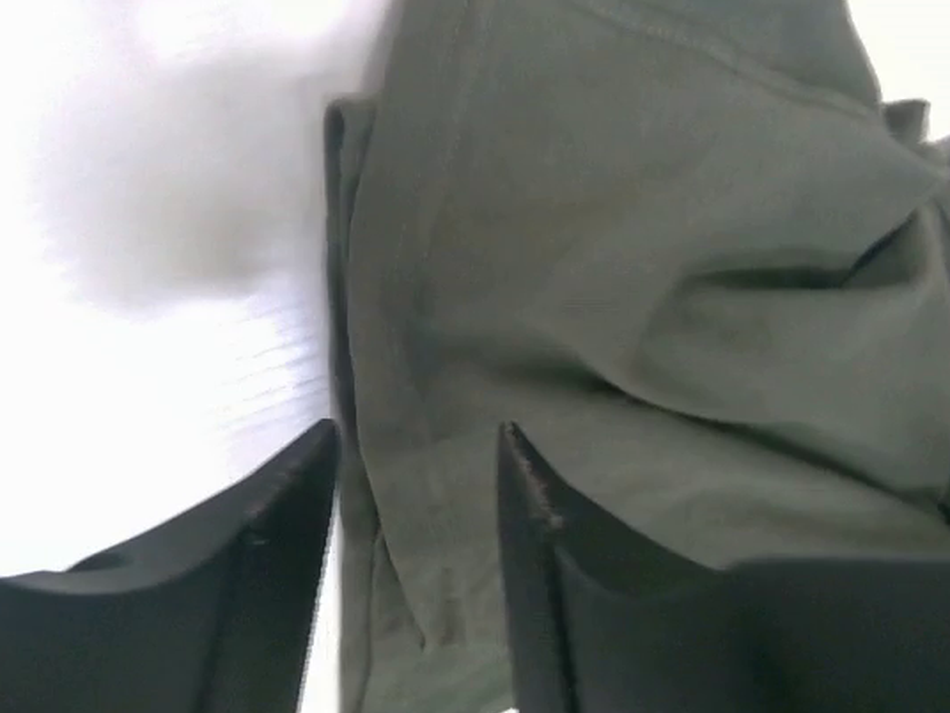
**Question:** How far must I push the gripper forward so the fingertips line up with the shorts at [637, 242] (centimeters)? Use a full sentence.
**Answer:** The forward distance from the fingertips along the approach axis to the shorts at [637, 242] is 7 centimeters.

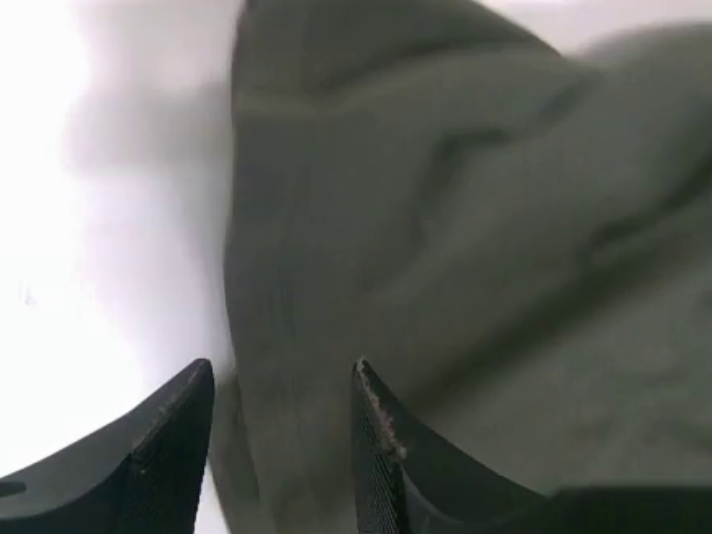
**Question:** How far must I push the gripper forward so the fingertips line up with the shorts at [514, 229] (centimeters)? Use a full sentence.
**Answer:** The forward distance from the fingertips along the approach axis to the shorts at [514, 229] is 9 centimeters.

